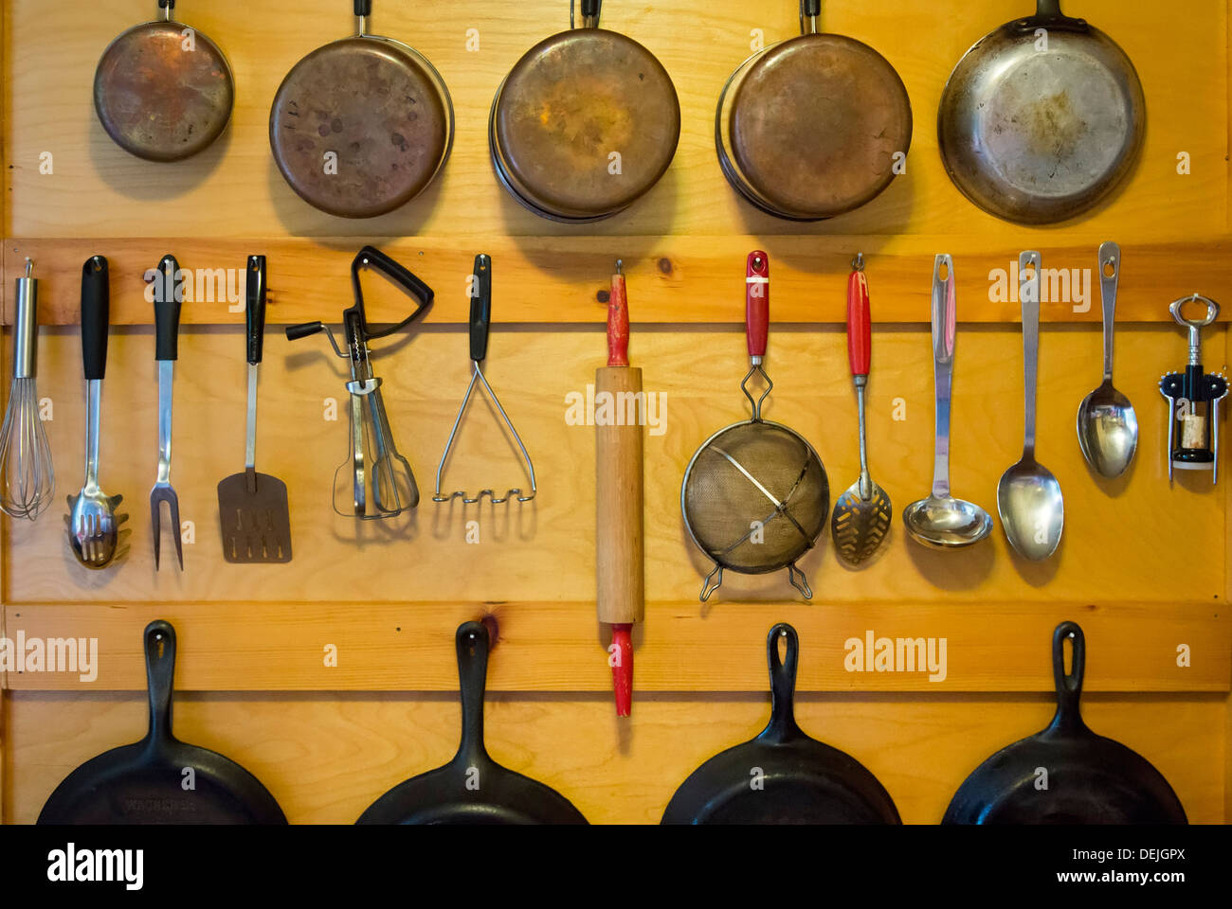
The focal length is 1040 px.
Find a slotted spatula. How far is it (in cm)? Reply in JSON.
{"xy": [253, 488], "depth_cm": 103.9}
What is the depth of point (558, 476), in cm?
105.6
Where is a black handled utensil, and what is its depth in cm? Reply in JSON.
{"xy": [165, 397], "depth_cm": 102.3}
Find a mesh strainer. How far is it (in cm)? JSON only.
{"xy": [754, 477], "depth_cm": 103.2}
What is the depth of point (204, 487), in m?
1.054
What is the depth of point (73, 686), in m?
1.036
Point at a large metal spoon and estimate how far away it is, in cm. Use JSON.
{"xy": [1031, 477], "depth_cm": 104.4}
